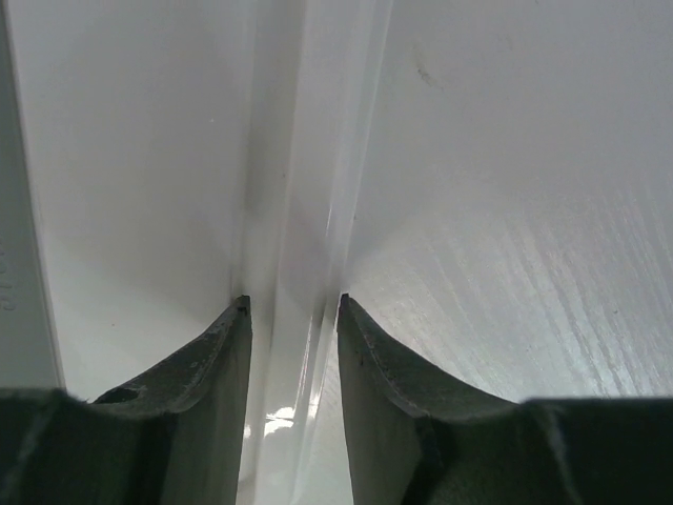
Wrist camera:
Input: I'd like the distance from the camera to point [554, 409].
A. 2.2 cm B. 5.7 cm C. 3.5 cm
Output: C.
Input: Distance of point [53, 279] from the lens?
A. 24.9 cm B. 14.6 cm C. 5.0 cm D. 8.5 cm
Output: B.
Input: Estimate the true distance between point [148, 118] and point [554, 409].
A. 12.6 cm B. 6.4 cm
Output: A.
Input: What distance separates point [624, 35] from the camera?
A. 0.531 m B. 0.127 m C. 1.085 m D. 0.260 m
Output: B.
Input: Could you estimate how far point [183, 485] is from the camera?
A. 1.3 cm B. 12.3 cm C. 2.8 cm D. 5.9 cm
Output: D.
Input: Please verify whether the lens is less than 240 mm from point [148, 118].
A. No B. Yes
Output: B.
